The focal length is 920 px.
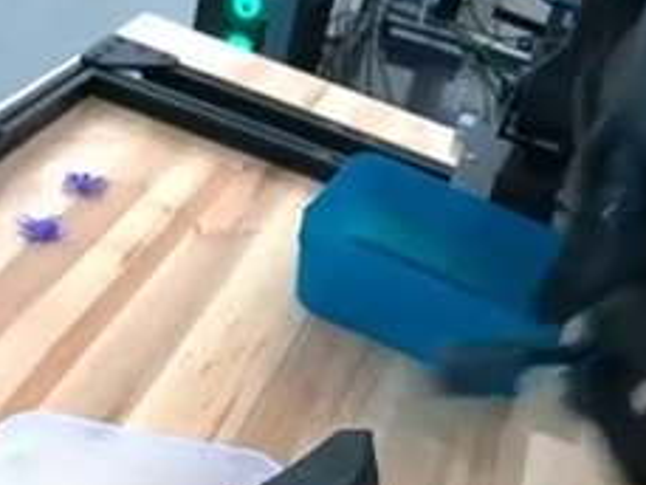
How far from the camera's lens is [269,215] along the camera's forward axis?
705 millimetres

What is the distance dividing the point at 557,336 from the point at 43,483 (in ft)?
0.835

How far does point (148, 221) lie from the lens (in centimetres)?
66.5

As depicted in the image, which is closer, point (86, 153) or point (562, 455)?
point (562, 455)

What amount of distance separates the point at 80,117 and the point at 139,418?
32.4 centimetres

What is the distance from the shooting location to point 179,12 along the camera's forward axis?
3131 millimetres

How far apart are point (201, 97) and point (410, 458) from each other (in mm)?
405

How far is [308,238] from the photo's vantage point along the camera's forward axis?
59.4 cm

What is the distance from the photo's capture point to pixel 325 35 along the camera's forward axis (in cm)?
246.2

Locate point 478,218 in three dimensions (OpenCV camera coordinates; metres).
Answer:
(0.114, -0.017, 0.661)

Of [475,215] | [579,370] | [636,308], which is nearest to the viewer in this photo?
[636,308]

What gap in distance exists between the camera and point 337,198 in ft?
2.107

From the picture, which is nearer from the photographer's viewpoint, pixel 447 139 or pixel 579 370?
pixel 579 370

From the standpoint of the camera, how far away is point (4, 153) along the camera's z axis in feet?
2.254

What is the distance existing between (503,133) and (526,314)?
20.8 cm

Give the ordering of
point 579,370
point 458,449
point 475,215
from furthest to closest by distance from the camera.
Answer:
point 475,215 > point 458,449 > point 579,370

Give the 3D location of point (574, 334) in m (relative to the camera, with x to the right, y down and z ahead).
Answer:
(0.101, 0.037, 0.358)

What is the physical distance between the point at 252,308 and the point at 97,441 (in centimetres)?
20.2

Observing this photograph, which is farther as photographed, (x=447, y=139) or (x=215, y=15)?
(x=215, y=15)

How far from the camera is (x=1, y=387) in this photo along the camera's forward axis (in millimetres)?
509

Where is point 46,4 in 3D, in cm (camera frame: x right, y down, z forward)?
(-81.0, -70.5, 293.8)

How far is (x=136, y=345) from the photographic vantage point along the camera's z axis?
55.9 centimetres

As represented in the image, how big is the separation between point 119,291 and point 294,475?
0.520 m
